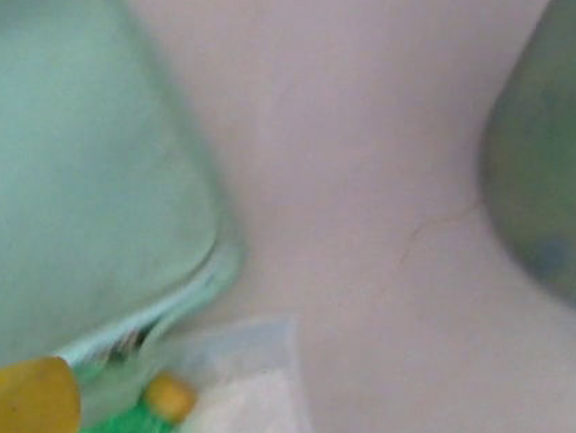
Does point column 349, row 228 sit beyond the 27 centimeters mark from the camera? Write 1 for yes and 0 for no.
1
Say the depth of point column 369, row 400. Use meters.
It's 0.353 meters away.
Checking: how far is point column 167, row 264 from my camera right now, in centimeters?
I'd say 29.0 centimeters.
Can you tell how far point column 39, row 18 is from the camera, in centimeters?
Maybe 32.6 centimeters.
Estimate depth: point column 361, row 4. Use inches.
It's about 16.7 inches away.
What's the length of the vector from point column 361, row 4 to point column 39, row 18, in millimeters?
Just about 234 millimeters.
